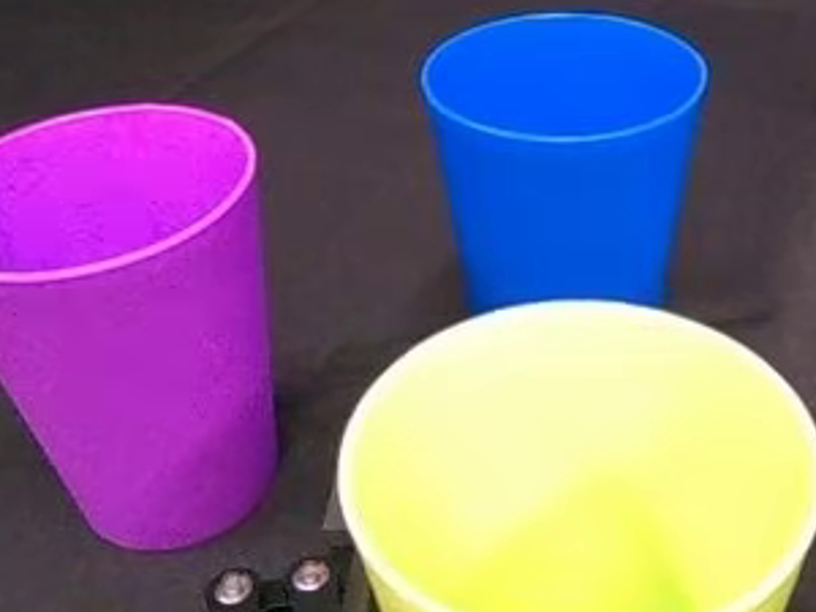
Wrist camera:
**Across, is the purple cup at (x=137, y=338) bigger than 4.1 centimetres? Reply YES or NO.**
YES

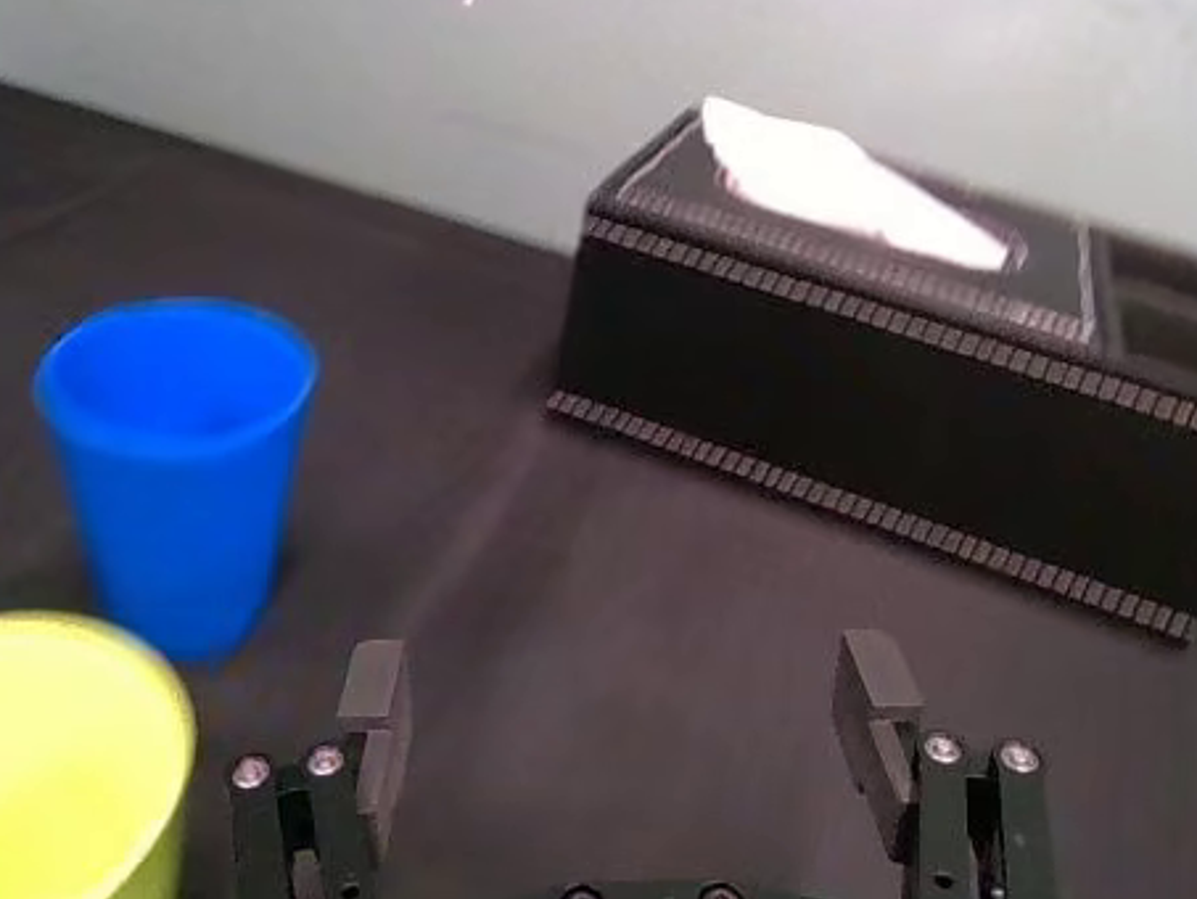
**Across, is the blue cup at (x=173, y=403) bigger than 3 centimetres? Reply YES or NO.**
YES

